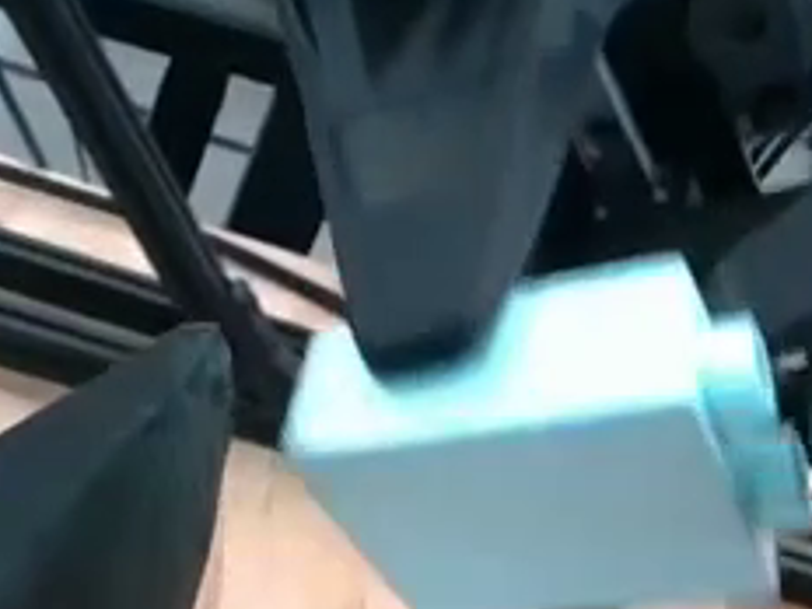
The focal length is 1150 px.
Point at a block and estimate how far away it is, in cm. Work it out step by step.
Location: (544, 467)
Endpoints: (309, 491), (780, 419)
Size in pixels = √((780 - 309)² + (491 - 419)²) = 476 px
Actual size ≈ 4.3 cm
Depth = focal length · actual size / size in pixels = 1150 · 4.3 / 476 = 10.4 cm
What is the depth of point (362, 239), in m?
0.114
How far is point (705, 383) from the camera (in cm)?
9.4
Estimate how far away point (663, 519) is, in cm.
10.2
